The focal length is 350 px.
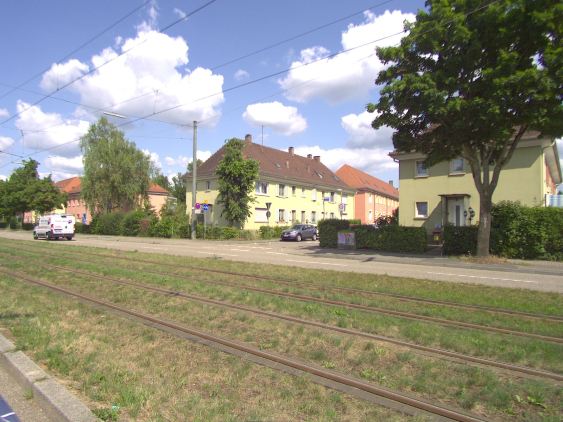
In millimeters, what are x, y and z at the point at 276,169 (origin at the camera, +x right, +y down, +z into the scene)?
(-628, -4599, 39864)

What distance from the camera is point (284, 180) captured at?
40.2 m

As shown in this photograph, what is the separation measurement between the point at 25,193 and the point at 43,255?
5280 centimetres

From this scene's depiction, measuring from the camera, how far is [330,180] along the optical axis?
48317 millimetres

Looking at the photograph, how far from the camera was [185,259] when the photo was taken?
41.5 ft

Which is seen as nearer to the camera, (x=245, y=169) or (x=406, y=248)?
(x=406, y=248)

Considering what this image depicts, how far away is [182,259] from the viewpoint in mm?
13043

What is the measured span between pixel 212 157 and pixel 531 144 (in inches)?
1116

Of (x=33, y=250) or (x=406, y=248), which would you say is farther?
(x=406, y=248)

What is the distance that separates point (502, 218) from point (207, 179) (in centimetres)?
2767

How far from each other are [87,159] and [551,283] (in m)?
49.5

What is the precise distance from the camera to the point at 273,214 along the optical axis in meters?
38.5

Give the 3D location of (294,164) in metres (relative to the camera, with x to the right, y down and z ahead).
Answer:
(1.64, -5.72, 44.99)

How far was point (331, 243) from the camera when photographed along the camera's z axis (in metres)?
22.9

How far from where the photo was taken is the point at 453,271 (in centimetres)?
1119

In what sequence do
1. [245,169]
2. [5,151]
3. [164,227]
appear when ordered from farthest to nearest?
[164,227] > [245,169] > [5,151]

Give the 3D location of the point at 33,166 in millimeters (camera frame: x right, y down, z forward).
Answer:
(-47153, -8264, 63670)

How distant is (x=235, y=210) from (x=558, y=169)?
30.1 metres

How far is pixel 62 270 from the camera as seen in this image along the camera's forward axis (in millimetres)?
9877

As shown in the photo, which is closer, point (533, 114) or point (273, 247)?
point (533, 114)

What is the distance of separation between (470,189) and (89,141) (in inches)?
1812

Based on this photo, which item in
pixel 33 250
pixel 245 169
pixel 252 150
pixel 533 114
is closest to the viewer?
pixel 533 114

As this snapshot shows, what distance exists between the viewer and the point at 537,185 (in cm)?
2114
